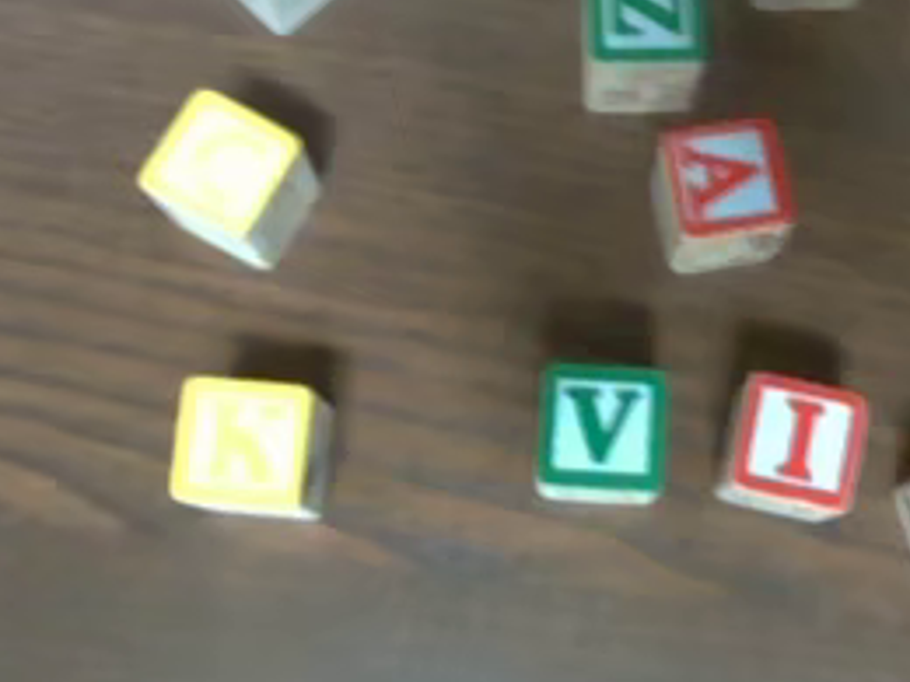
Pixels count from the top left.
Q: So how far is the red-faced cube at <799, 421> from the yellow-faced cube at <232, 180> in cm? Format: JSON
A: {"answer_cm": 15.2}
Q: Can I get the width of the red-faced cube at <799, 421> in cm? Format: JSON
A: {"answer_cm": 3.3}
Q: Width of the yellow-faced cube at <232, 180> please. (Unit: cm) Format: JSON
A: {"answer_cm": 4.0}
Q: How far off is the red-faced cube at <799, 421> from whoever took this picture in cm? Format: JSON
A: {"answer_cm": 28.0}
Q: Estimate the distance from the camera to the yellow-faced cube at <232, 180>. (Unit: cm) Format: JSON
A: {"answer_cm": 28.0}
